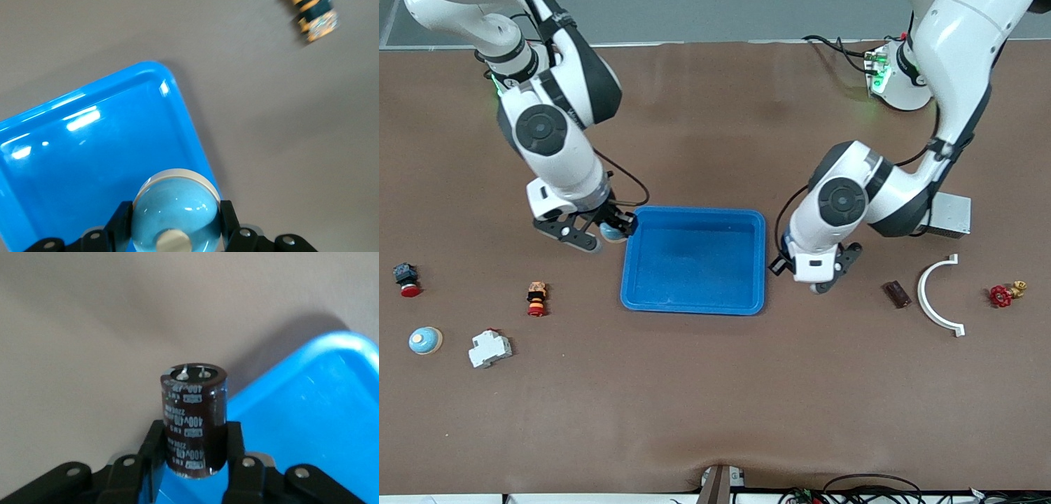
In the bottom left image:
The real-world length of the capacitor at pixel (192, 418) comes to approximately five centimetres.
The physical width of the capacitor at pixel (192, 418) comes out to three centimetres.
